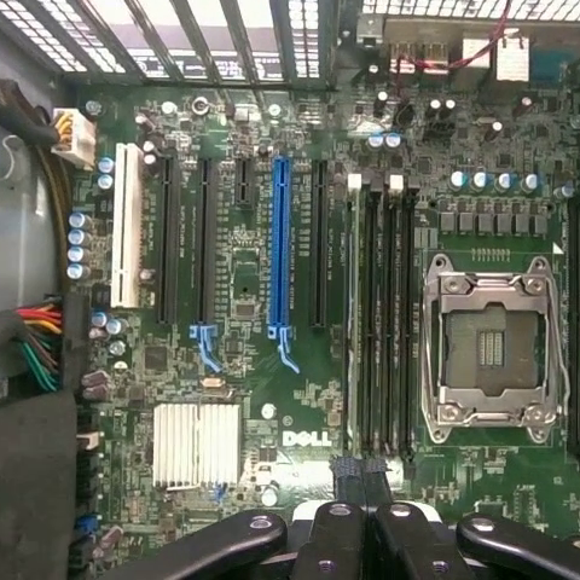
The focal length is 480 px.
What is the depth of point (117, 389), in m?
0.255
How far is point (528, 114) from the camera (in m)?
0.268
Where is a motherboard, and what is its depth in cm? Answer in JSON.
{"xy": [394, 272], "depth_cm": 26.1}
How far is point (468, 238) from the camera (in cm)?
26.4
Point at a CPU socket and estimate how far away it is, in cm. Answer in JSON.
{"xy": [488, 325], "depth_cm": 26.0}
